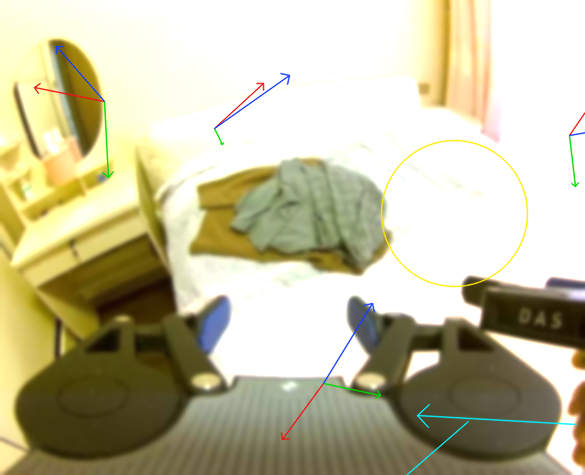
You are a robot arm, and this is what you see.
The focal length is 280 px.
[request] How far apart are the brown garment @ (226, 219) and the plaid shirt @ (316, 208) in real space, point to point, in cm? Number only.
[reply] 23.7
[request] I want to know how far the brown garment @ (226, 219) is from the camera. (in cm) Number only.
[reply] 74.2
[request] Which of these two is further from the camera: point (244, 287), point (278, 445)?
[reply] point (244, 287)
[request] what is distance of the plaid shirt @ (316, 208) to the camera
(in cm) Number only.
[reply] 69.8
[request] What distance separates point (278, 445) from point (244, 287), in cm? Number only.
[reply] 63.2
